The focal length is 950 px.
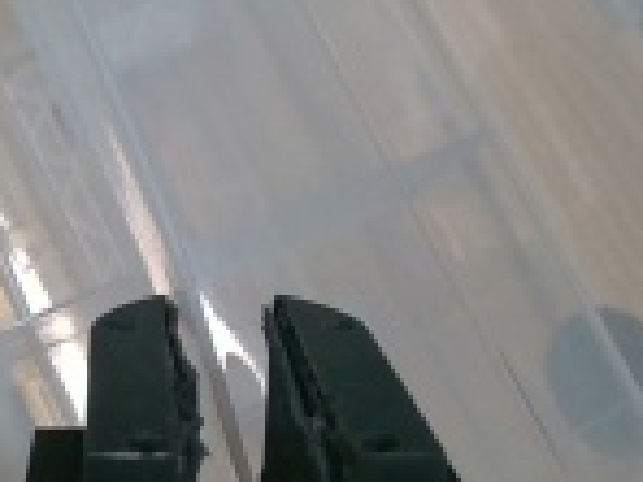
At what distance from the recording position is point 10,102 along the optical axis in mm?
280

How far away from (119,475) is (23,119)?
225mm

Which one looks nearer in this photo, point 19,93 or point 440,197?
point 19,93

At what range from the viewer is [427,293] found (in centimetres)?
30.4

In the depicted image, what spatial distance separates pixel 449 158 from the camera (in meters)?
0.327

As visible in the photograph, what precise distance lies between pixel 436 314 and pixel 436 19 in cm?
11.0

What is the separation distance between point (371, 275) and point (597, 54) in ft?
0.440

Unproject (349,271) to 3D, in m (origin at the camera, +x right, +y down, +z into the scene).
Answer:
(0.008, 0.010, 0.297)

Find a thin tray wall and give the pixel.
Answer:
(232, 453)

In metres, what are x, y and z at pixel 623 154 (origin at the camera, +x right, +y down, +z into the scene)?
(0.102, -0.029, 0.357)

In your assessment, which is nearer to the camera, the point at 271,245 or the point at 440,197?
the point at 271,245

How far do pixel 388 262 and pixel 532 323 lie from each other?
1.96 inches

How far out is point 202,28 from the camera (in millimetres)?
311

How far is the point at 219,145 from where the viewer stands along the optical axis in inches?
11.76

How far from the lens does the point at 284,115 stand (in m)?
0.311

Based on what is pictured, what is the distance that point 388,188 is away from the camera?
314 mm

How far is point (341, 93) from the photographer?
12.68 inches
